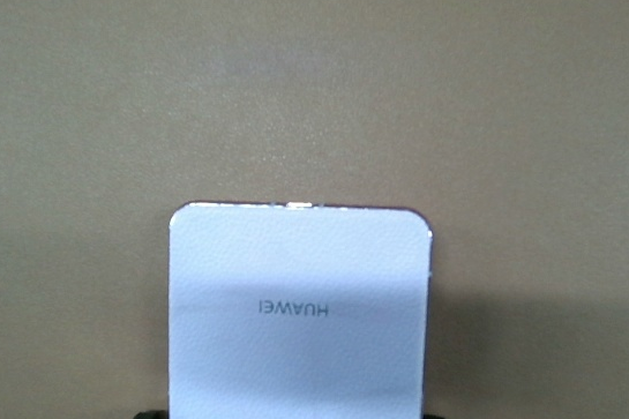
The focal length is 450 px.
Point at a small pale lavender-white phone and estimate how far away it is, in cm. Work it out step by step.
Location: (297, 299)
Endpoints: (170, 342), (422, 356)
Size in pixels = sqrt((422 - 170)^2 + (356 - 342)^2) = 252 px
Real size ≈ 7.2 cm
Distance from the camera = focal length * real size / size in pixels = 450 * 7.2 / 252 = 12.9 cm
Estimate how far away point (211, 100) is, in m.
0.139
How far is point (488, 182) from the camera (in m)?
0.137
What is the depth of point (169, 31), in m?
0.138
